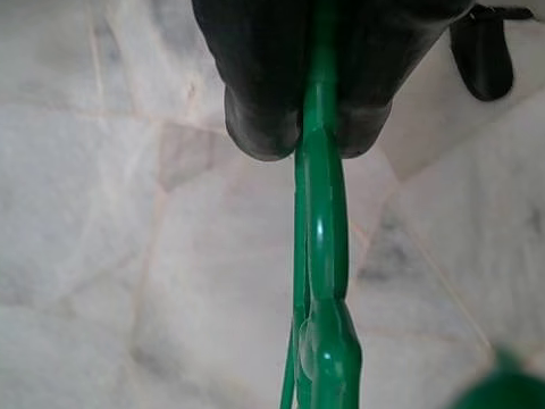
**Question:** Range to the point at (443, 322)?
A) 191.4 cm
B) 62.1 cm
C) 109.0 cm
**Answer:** B)

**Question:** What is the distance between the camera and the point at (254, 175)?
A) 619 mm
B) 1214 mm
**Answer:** A)

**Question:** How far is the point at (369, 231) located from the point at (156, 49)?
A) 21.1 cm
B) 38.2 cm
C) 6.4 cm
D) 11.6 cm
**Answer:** B)

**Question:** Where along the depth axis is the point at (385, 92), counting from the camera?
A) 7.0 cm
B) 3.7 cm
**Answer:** A)

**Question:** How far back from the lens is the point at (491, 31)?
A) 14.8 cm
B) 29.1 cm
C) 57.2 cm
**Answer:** C)

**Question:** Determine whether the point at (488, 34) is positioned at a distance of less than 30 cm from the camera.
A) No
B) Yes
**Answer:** A)

